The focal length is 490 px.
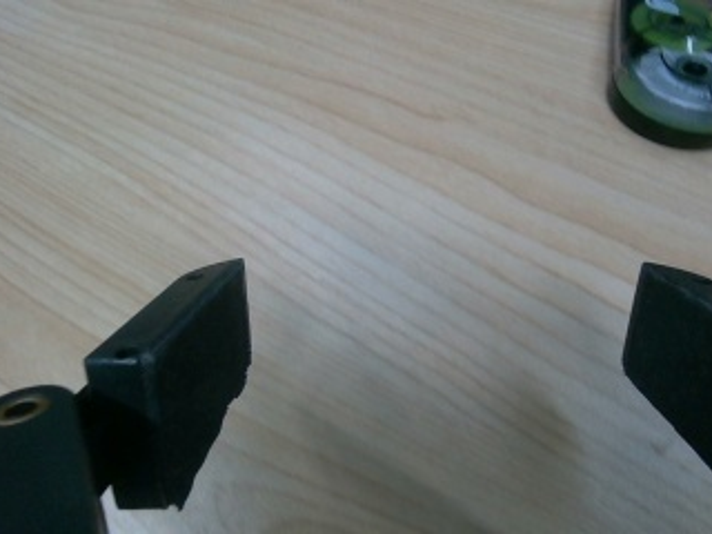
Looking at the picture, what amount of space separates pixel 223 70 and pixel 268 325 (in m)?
0.11

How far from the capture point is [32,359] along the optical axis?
13.1 centimetres

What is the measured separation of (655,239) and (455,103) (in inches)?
3.14

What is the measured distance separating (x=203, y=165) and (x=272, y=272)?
0.160ft

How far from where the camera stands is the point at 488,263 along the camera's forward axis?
0.14 m

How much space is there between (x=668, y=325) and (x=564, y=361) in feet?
0.14

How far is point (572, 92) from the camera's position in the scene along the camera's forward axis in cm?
16.9

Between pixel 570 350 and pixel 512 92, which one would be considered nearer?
pixel 570 350

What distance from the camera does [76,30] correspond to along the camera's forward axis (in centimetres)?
20.4

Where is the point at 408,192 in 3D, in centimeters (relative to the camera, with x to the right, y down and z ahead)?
(1.7, -2.3, 15.0)

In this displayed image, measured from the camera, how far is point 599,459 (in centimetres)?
10.8

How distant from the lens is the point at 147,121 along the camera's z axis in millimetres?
174

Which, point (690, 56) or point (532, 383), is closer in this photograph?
point (532, 383)

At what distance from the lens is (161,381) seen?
0.217ft

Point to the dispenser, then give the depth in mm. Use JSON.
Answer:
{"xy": [688, 70], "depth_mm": 150}

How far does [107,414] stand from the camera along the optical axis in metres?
0.07

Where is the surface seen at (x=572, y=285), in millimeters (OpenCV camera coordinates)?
(60, 5, 130)
